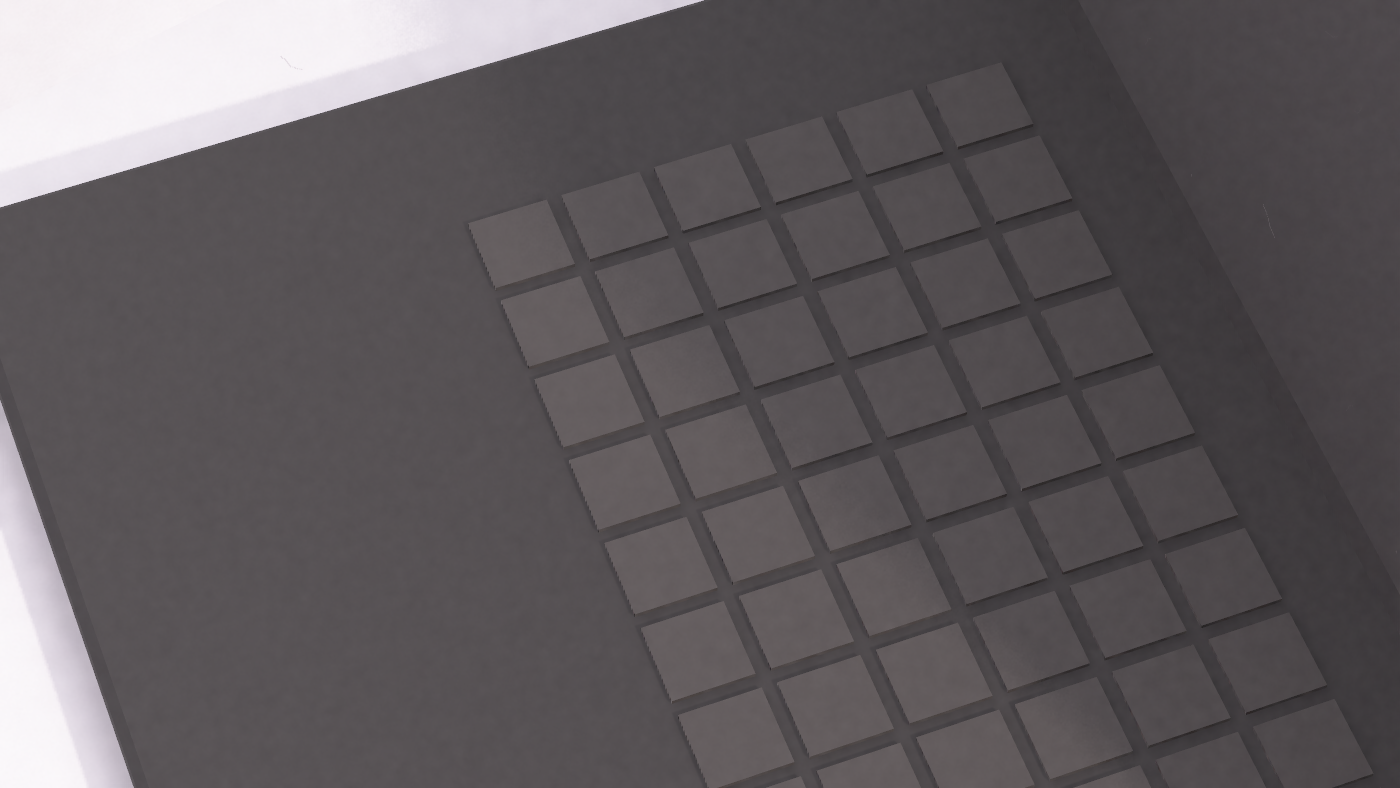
### Range to the spot at pixel column 1224, row 130, in m? No need to be exact.
0.78 meters.

### What's the z-distance of the spot at pixel column 312, row 287 from the camera, in m? No need to be exact.
About 0.80 meters.

### What is the depth value of the spot at pixel column 801, row 435, in m? No need to be exact.
That's 0.78 meters.

